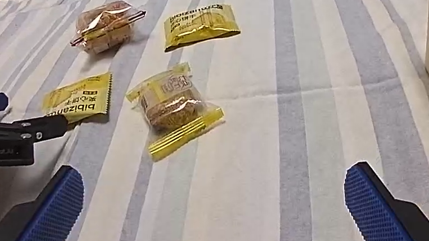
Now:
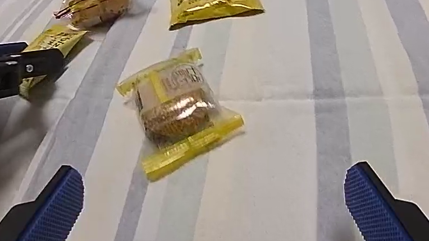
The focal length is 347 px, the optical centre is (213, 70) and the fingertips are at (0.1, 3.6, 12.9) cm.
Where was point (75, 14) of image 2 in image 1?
[88, 42]
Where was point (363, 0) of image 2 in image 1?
[321, 18]
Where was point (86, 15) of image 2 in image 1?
[96, 43]
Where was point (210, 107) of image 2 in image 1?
[198, 103]
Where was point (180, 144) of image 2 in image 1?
[176, 132]
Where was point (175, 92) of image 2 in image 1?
[171, 93]
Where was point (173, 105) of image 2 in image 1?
[170, 103]
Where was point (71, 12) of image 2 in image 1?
[84, 40]
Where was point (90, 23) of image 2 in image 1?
[99, 49]
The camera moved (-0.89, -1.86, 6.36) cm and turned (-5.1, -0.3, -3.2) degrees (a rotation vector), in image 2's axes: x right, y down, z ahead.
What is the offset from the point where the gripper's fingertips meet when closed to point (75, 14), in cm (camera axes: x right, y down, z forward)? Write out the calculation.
Same point in image 1: (88, 42)
Lens distortion: too large to triangulate
Estimated depth ≈ 26.9 cm
Right of the camera ≈ -11.5 cm
Down from the camera ≈ -4.6 cm
Offset = (right, down, depth) - fingertips = (-11.5, -4.6, 26.9) - (0.1, 3.6, 12.9) = (-11.6, -8.2, 14.0) cm
Between the fingers? no
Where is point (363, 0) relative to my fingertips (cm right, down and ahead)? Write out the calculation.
Same point in image 1: (321, 18)
Lens distortion: too large to triangulate
Estimated depth ≈ 25.4 cm
Right of the camera ≈ 11.9 cm
Down from the camera ≈ -5.6 cm
Offset = (right, down, depth) - fingertips = (11.9, -5.6, 25.4) - (0.1, 3.6, 12.9) = (11.8, -9.2, 12.5) cm
Between the fingers? no
